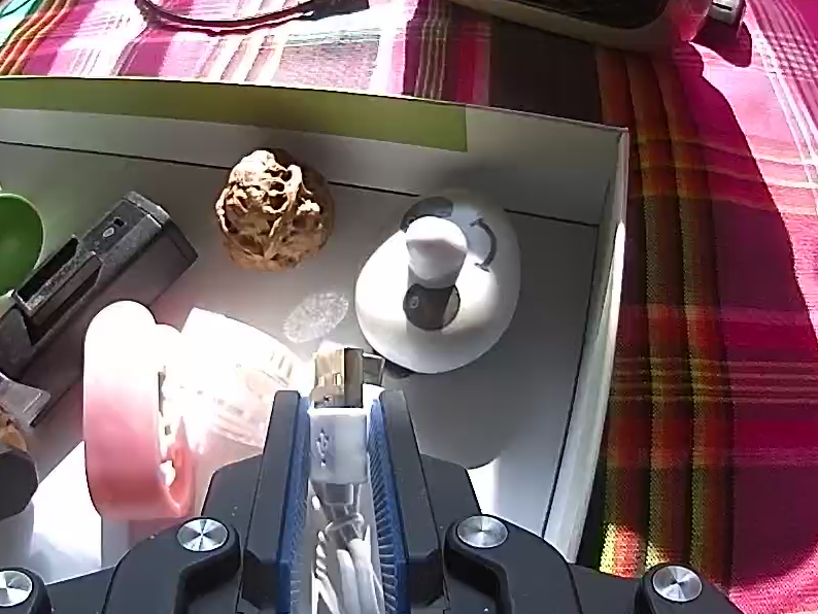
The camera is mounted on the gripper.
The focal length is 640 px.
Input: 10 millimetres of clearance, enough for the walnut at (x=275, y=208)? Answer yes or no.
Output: No
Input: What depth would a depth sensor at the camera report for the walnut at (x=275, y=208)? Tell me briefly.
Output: Estimated at 149 millimetres.
